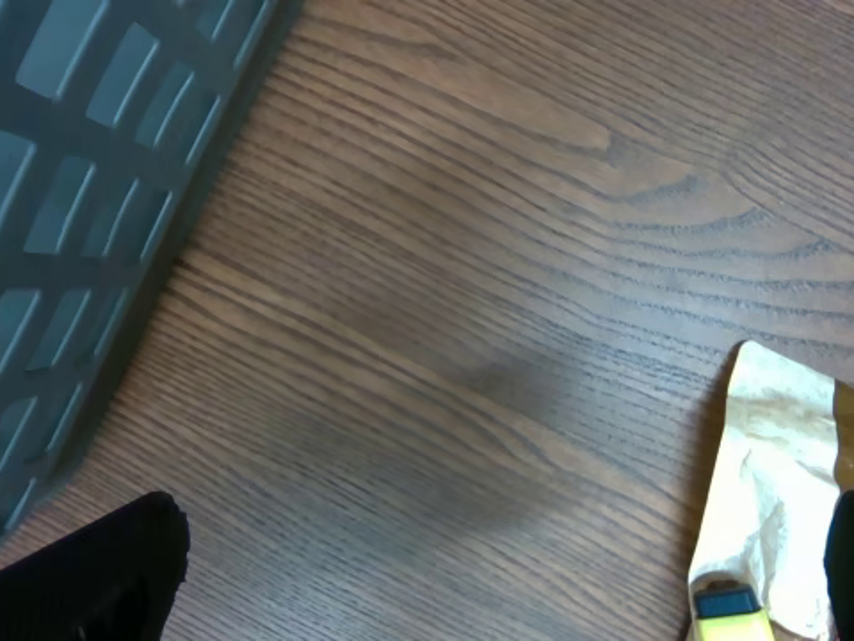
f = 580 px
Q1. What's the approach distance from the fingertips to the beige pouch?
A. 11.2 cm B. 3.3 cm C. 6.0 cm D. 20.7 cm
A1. A

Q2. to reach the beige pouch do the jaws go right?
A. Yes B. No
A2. A

